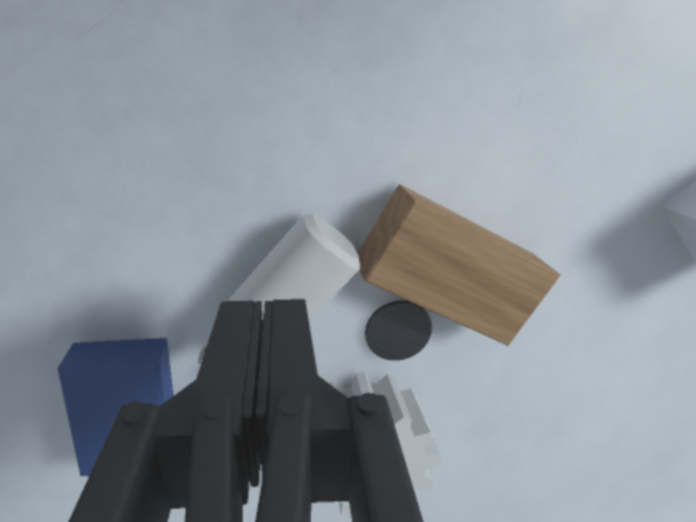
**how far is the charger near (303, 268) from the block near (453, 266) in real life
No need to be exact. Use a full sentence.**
Going straight from the block near (453, 266) to the charger near (303, 268) covers 5 centimetres.

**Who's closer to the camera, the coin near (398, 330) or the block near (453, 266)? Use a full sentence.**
Of the block near (453, 266) and the coin near (398, 330), the one nearer the lens is the block.

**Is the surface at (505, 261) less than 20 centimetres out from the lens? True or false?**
True.

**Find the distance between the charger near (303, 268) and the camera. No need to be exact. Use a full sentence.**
From the lens, the charger near (303, 268) is about 15 centimetres away.

